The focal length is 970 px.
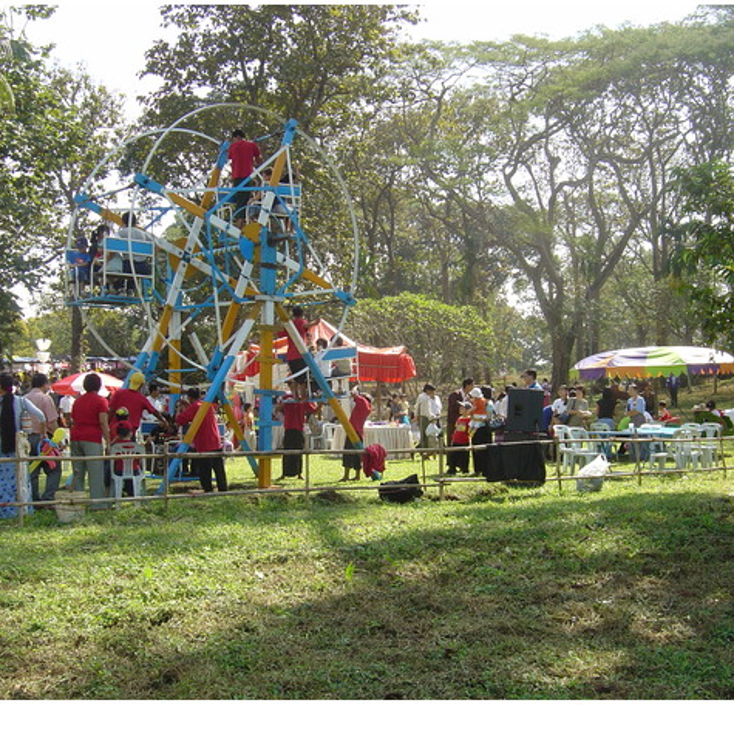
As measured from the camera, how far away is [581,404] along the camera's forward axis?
1563cm

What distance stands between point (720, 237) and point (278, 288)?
6094mm

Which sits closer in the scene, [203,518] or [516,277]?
[203,518]

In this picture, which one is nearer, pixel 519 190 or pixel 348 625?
pixel 348 625

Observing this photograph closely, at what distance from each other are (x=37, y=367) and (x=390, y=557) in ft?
86.6

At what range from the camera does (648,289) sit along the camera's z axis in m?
46.6

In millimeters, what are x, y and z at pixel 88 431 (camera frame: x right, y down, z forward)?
(-3056, 713, 10696)

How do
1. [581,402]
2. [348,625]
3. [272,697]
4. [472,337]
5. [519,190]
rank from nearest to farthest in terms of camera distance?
[272,697]
[348,625]
[581,402]
[472,337]
[519,190]

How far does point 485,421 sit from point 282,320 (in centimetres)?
327

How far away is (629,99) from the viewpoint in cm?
3613

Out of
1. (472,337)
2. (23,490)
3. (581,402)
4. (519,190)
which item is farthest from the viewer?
(519,190)

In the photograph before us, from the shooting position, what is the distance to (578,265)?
4181cm

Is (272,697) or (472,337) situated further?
(472,337)

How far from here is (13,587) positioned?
746 centimetres

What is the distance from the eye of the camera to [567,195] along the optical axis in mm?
39896

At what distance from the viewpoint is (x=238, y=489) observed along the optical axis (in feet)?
42.1

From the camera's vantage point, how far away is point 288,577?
7865 millimetres

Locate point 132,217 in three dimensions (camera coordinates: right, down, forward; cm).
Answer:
(-324, -207, 1337)

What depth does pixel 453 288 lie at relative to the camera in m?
39.8

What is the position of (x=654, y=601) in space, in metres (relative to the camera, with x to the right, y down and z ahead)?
(2.11, 1.72, 7.14)

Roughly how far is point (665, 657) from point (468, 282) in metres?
30.2

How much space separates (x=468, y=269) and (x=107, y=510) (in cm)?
2669

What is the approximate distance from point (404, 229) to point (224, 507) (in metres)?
33.3
